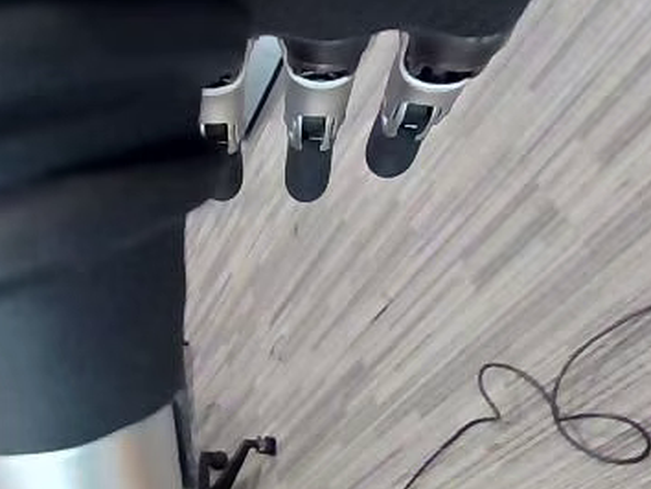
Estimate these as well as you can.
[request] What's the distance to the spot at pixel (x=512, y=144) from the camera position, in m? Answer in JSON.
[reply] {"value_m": 1.124}
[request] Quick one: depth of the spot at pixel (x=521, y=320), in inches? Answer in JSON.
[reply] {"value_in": 38.2}
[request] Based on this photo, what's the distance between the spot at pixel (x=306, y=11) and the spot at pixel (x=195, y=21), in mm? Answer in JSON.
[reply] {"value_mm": 24}
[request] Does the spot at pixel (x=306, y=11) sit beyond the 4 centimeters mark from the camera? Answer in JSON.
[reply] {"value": true}
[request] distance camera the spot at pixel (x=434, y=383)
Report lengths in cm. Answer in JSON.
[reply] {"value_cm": 108.2}
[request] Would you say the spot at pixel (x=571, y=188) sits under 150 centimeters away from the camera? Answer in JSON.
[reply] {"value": true}
